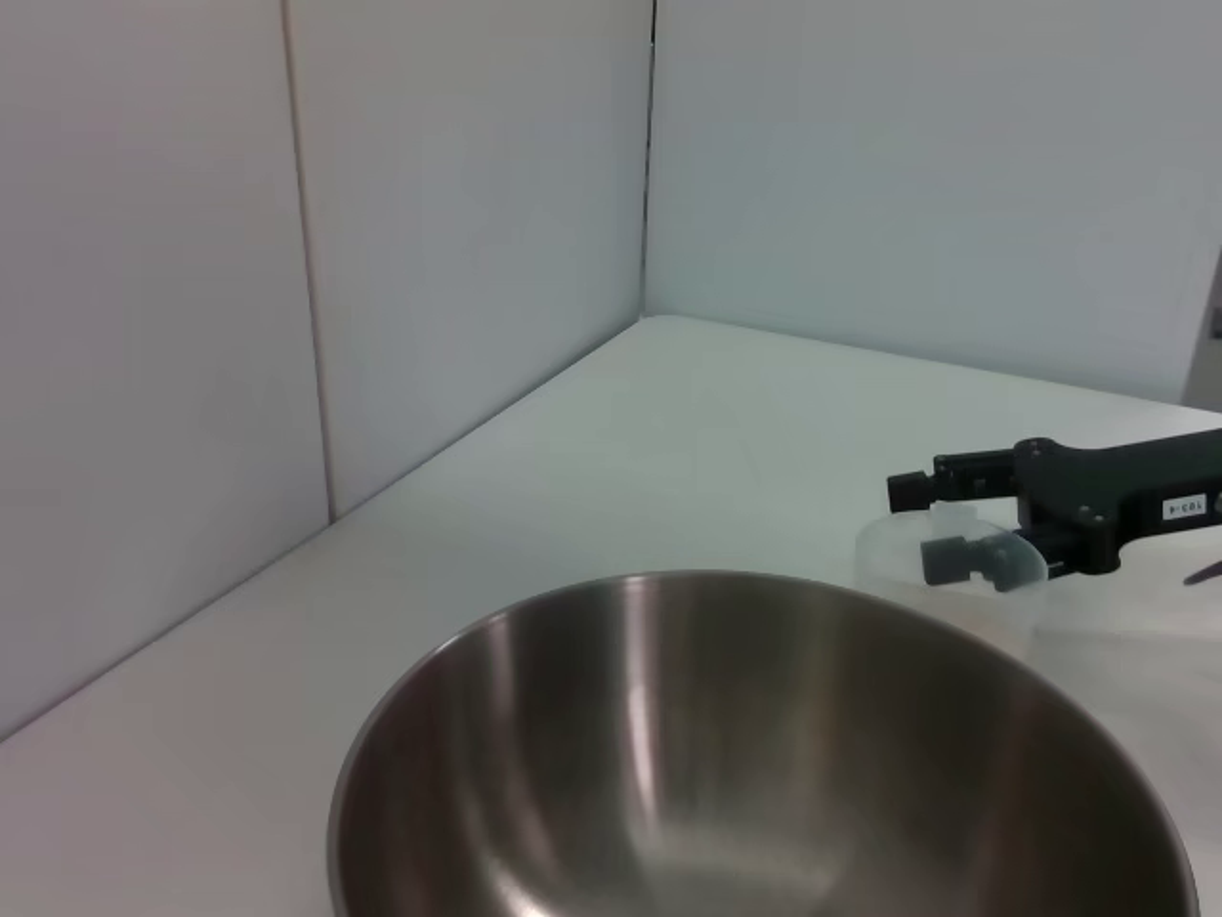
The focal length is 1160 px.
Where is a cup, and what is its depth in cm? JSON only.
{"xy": [965, 583], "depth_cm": 46.9}
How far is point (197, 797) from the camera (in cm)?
44.0
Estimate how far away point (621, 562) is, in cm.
59.5
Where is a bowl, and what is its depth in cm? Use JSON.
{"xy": [764, 767], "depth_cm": 42.2}
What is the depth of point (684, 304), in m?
0.93
